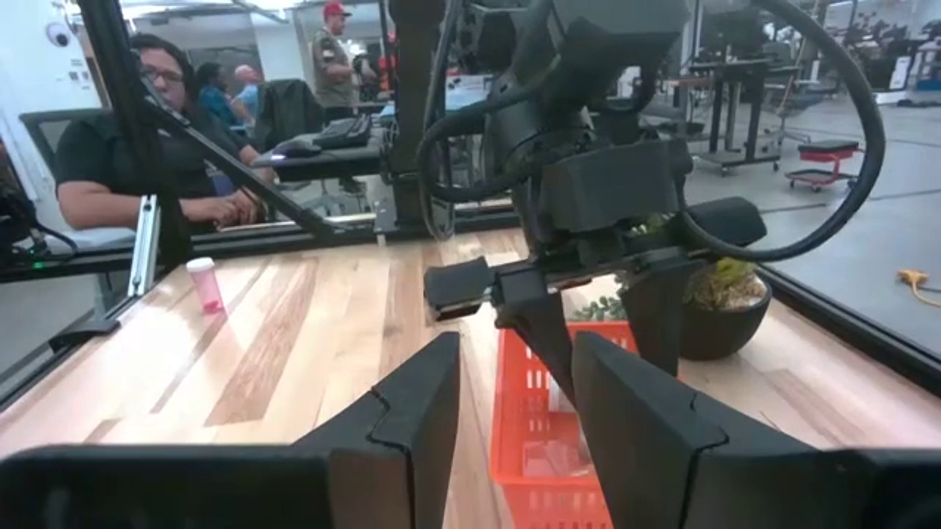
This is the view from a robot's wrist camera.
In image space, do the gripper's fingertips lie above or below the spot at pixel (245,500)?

Above.

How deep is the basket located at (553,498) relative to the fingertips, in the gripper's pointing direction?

8.4 cm.

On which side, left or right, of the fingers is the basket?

Right.

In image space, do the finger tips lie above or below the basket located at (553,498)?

Above.

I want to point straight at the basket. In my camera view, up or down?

Down.

